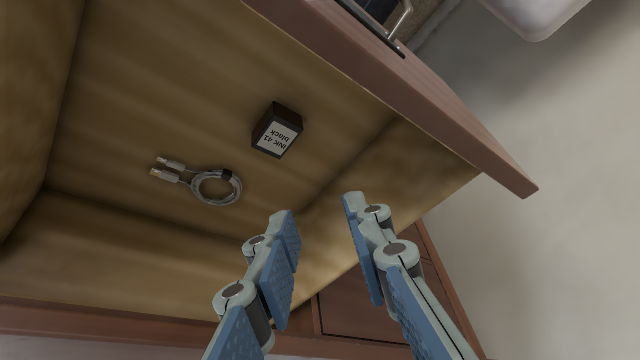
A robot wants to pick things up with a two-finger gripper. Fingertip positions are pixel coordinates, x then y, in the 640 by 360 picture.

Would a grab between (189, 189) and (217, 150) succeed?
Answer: No

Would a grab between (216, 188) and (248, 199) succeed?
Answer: Yes

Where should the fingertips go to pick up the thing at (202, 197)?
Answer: [[223, 183], [245, 196]]

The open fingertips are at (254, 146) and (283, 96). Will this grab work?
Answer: Yes

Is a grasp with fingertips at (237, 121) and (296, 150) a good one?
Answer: Yes

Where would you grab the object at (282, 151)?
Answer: [[245, 111], [301, 142]]

